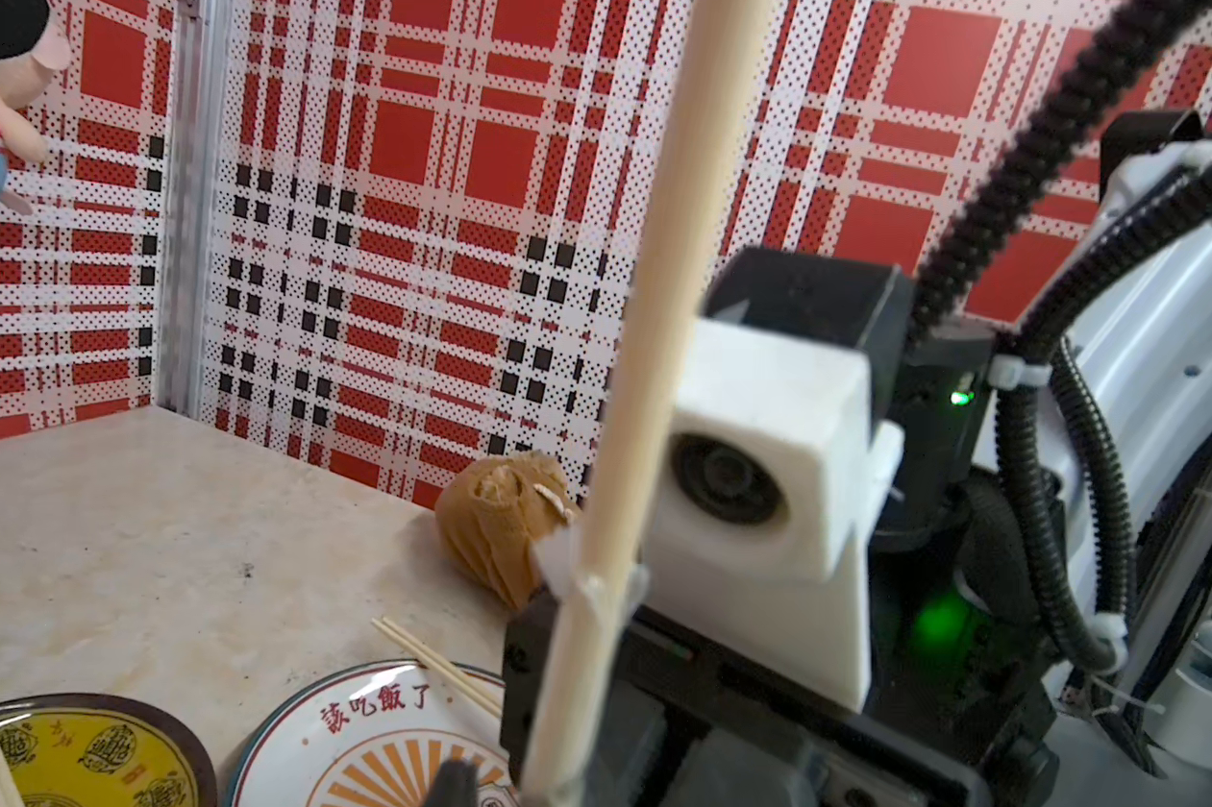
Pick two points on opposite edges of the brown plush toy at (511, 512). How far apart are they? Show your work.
True size ≈ 11.1 cm
Endpoints: (466, 571), (553, 460)
Apparent size = √((553 − 466)² + (571 − 460)²) = 141 px
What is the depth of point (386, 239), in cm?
71.0
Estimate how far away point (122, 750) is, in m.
0.321
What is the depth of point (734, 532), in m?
0.102
